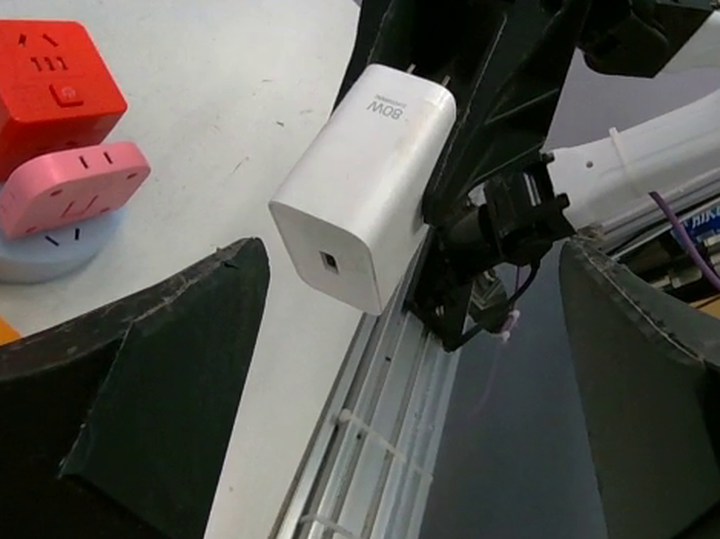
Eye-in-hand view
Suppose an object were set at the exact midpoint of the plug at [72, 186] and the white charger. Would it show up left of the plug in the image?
no
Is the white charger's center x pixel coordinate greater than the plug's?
yes
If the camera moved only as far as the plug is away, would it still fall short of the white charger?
no
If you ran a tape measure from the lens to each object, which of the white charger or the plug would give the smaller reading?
the white charger
